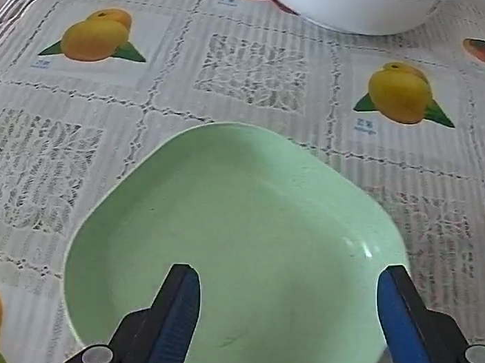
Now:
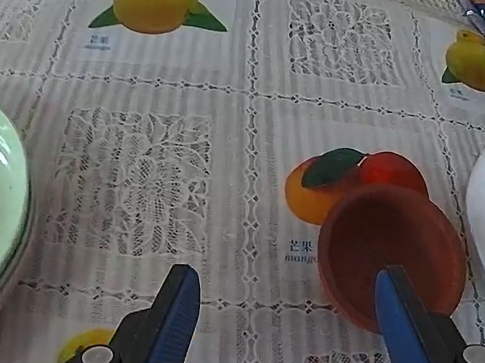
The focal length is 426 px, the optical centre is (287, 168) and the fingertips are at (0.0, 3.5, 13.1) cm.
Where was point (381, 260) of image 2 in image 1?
out of view
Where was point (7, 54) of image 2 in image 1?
[283, 123]
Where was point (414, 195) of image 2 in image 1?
out of view
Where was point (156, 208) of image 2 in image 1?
[443, 272]
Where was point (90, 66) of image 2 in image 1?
[364, 147]
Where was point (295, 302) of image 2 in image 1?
out of view
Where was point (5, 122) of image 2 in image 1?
[373, 205]
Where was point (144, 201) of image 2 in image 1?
[435, 267]
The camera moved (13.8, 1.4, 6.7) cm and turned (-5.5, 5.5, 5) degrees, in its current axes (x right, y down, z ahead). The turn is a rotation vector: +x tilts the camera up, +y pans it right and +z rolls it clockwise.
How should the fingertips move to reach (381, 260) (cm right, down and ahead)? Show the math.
Match in image 1: out of view, so can't triangulate
Estimated depth ≈ 19.0 cm
Right of the camera = (x - centre x) * depth / focal length = (381 - 287) * 19.0 / 426 = 4.2 cm
Down from the camera = (y - centre y) * depth / focal length = (260 - 168) * 19.0 / 426 = 4.1 cm
Offset = (right, down, depth) - fingertips = (4.2, 4.1, 19.0) - (0.0, 3.5, 13.1) = (4.2, 0.6, 5.9) cm
Is that point where the fingertips would close? no
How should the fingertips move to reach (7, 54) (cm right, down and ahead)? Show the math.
Match in image 1: (283, 123)
Lens distortion: too large to triangulate
Estimated depth ≈ 21.4 cm
Right of the camera ≈ -17.2 cm
Down from the camera ≈ -7.0 cm
Offset = (right, down, depth) - fingertips = (-17.2, -7.0, 21.4) - (0.0, 3.5, 13.1) = (-17.2, -10.5, 8.3) cm
Is that point where the fingertips would close? no
